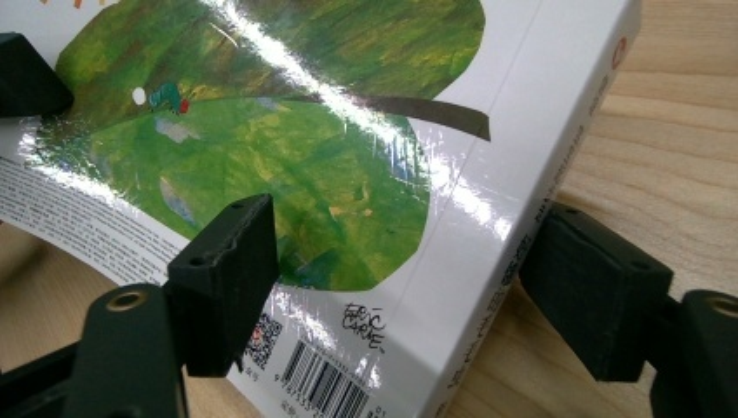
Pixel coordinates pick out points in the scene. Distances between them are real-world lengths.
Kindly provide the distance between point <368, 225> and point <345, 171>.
0.014 m
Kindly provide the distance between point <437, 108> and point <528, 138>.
0.020 m
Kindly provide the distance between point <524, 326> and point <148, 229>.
0.110 m
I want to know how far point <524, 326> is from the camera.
0.106 m
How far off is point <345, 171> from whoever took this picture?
0.089 m
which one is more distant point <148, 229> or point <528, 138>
point <148, 229>
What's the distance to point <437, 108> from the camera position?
0.083 m
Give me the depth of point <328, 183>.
0.090 m
